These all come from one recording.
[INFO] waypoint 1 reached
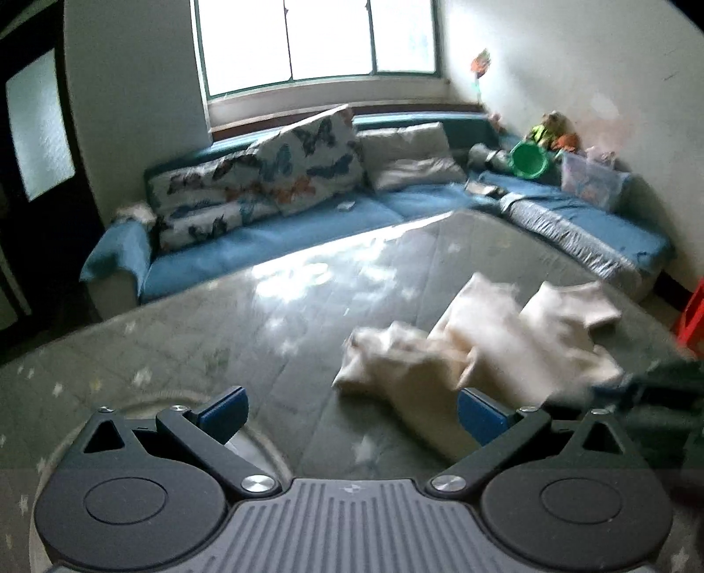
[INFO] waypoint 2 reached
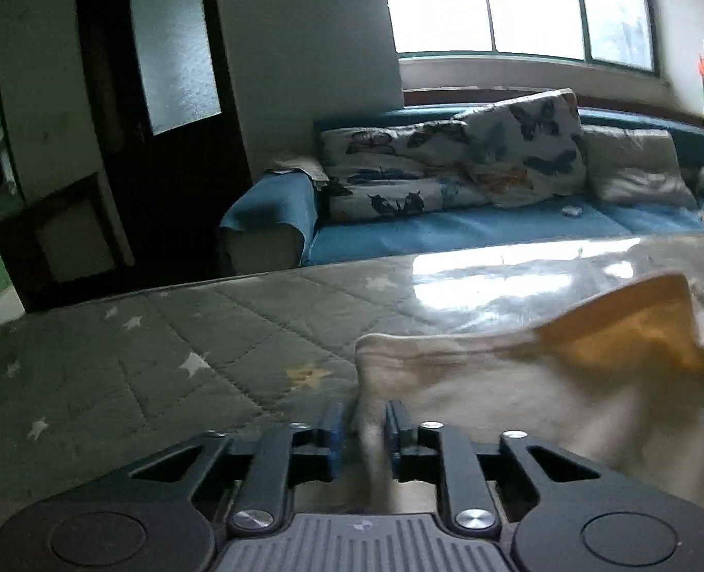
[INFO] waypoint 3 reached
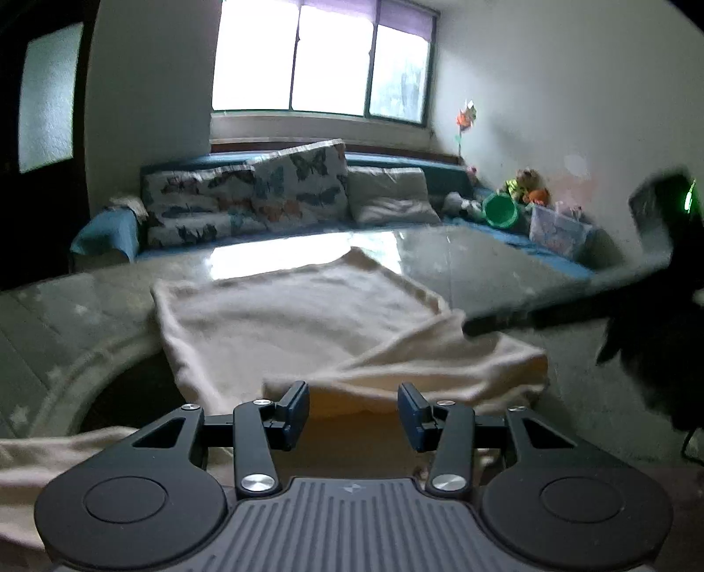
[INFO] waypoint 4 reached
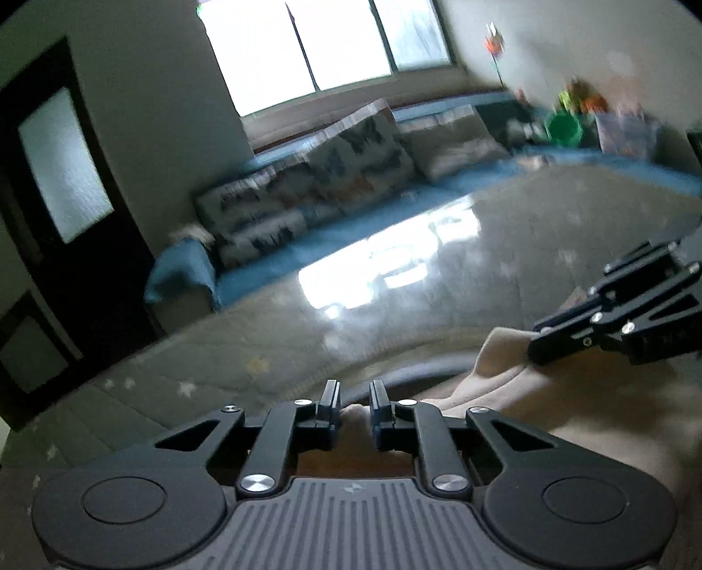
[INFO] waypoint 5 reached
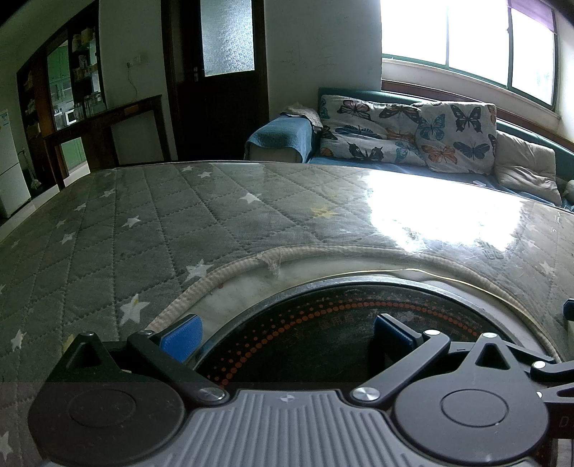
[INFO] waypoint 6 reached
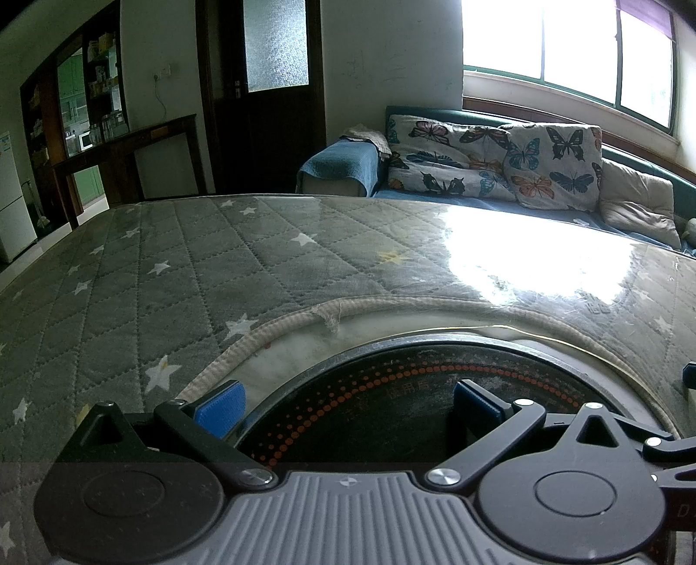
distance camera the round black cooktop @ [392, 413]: 0.5 feet
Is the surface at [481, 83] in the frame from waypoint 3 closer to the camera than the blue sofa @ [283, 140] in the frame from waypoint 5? no
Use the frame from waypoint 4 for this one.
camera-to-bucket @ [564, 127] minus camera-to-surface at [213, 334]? 3.7 feet
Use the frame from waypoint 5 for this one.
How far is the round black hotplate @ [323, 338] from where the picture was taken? 0.5 feet
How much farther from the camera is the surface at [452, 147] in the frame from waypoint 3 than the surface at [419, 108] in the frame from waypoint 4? 2.5 feet
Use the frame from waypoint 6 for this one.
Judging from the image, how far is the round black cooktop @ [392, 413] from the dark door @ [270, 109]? 7.0 feet
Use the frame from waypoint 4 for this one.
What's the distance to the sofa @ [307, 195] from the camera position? 5.1 feet
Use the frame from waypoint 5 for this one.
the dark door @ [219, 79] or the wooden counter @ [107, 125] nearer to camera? the wooden counter
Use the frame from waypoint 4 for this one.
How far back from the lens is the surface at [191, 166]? 5.1 feet
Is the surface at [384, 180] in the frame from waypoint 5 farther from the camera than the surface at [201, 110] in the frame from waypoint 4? no
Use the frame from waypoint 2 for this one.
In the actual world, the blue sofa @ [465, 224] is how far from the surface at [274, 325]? 3.6 feet
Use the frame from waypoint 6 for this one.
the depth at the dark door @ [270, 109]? 5.8 feet
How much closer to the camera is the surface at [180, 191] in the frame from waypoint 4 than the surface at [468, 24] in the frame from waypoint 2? 1.3 feet
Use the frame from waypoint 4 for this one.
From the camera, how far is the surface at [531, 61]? 5.3 feet
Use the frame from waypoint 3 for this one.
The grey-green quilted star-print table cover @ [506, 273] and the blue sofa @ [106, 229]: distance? 4.2 feet
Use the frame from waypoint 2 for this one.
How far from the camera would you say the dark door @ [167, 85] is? 6.3 feet
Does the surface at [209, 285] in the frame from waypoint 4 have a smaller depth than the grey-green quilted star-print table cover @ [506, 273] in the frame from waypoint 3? no
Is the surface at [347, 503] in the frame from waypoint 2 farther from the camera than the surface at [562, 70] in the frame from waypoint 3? no
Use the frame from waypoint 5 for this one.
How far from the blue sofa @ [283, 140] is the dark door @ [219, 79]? 4.3 feet
